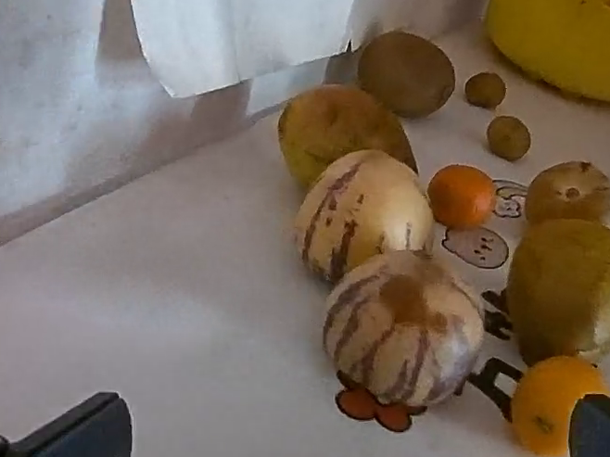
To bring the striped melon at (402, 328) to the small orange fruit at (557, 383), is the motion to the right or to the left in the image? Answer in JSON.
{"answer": "right"}
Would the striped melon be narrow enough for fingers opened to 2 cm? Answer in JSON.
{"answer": false}
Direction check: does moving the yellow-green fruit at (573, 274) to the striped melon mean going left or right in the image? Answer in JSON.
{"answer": "left"}
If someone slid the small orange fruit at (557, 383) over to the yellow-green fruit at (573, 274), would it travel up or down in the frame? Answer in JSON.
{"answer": "up"}
